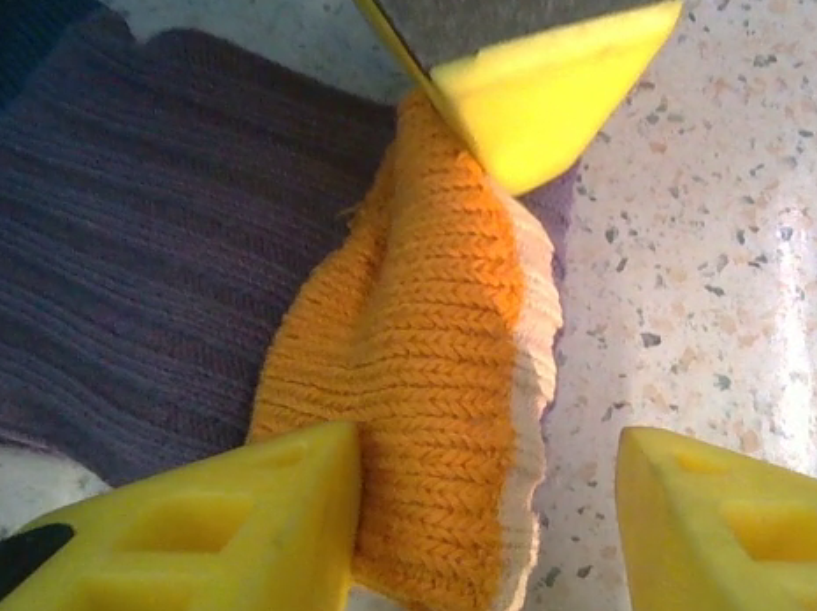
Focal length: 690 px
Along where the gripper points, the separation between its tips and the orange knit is 7 mm.
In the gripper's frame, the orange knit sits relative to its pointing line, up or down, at 16 mm up.
